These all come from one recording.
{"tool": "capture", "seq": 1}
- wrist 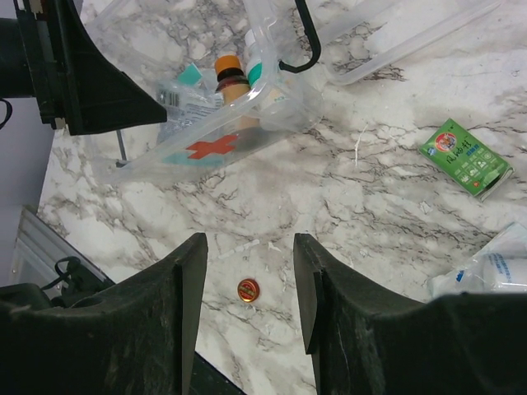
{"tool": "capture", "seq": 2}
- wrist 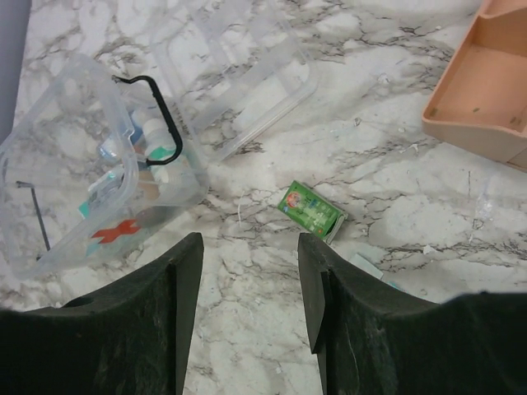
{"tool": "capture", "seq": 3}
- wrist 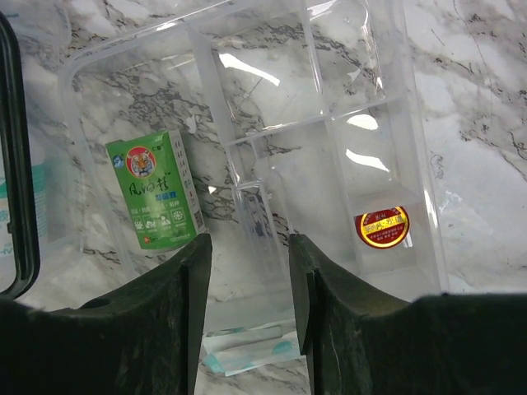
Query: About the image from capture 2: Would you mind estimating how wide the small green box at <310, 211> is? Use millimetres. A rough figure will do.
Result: about 34 mm
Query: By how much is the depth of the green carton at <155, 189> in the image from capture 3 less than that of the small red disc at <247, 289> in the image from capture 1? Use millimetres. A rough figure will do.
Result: 208 mm
